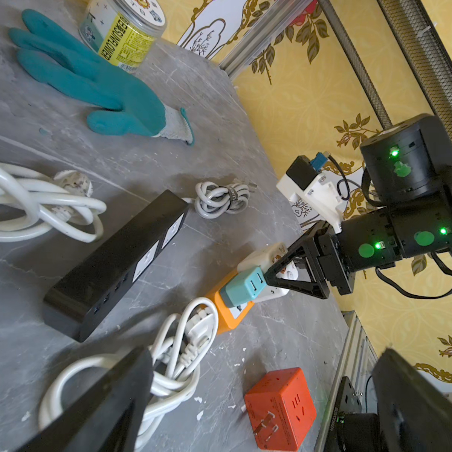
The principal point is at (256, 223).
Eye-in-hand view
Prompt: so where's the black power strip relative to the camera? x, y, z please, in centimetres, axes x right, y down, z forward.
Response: -12.9, 5.5, 18.1

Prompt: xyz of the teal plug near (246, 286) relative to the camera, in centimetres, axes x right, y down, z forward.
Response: -1.5, 7.3, 29.2

